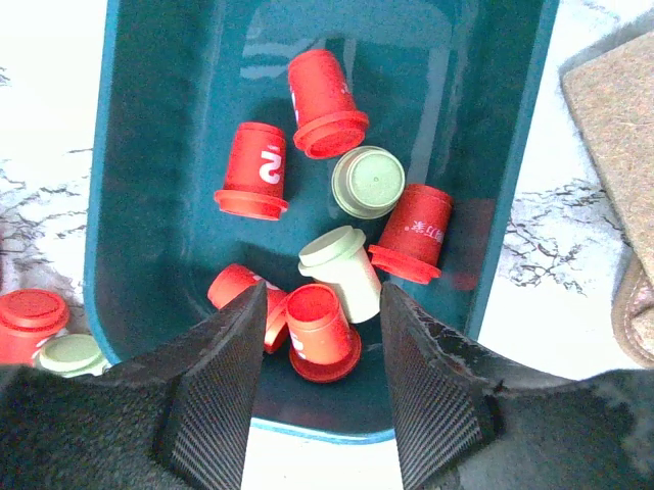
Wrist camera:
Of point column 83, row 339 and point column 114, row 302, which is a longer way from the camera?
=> point column 83, row 339
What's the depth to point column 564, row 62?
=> approx. 0.200 meters
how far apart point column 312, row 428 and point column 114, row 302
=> approx. 0.103 meters
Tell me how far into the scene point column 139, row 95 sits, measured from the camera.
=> approx. 0.172 meters
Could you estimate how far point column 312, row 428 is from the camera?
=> approx. 0.166 meters
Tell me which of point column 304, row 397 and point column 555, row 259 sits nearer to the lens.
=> point column 304, row 397
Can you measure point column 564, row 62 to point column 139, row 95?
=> approx. 0.204 meters
